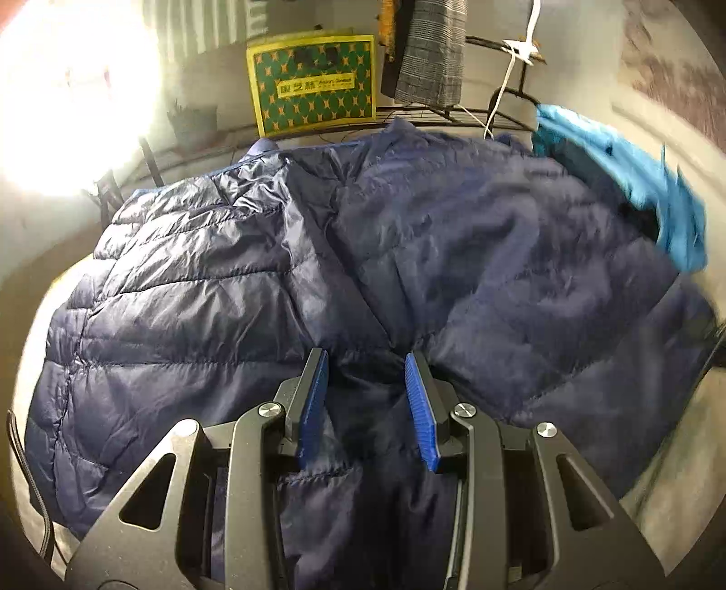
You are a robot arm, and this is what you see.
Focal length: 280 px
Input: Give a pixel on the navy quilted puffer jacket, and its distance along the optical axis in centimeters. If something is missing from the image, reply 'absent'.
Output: (217, 291), 14.2 centimeters
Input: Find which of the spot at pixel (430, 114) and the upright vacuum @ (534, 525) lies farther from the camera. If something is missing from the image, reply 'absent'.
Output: absent
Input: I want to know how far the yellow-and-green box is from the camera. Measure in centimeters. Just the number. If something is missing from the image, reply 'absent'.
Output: 56.0
